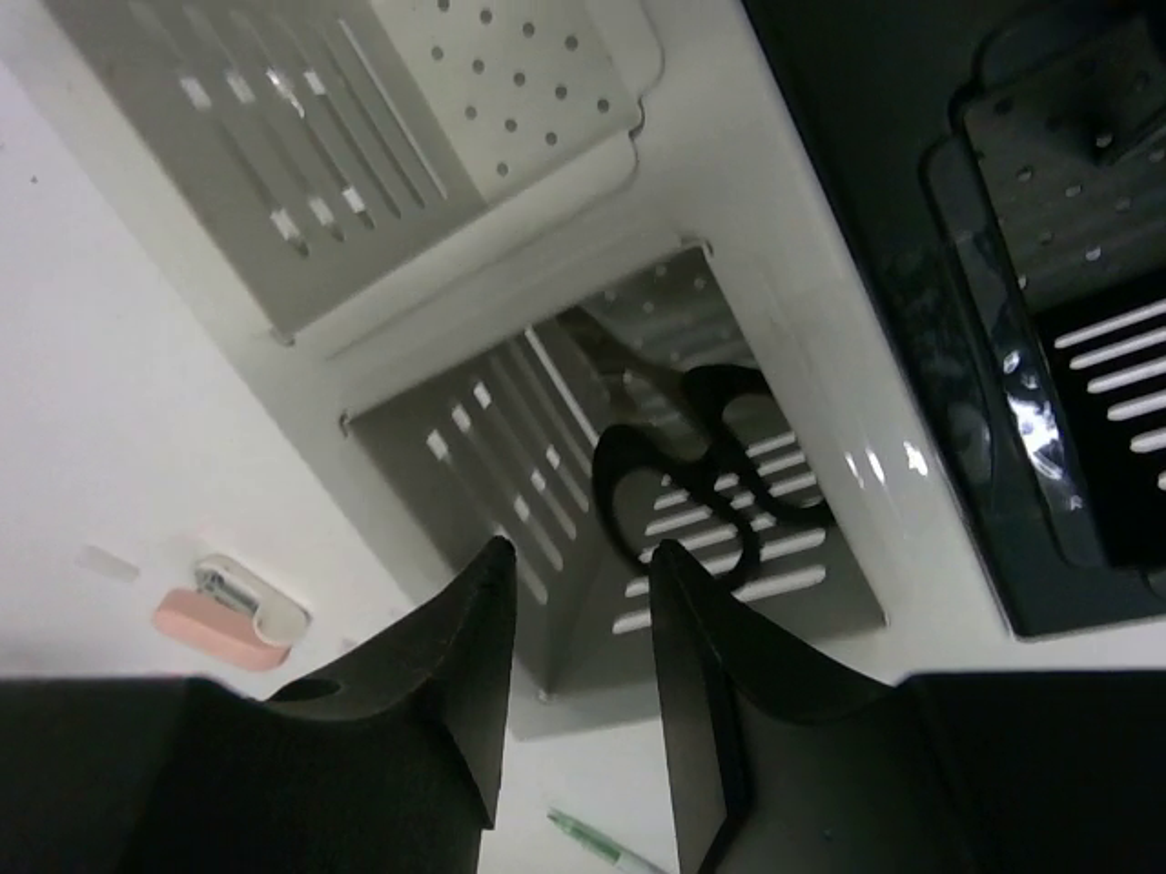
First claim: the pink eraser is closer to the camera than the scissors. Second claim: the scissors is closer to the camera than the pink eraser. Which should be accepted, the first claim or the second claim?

the second claim

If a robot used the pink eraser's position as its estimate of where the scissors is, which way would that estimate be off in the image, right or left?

left

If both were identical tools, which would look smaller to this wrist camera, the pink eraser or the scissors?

the pink eraser

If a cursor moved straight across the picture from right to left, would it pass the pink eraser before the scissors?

no

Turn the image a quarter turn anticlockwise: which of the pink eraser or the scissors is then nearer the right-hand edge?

the pink eraser

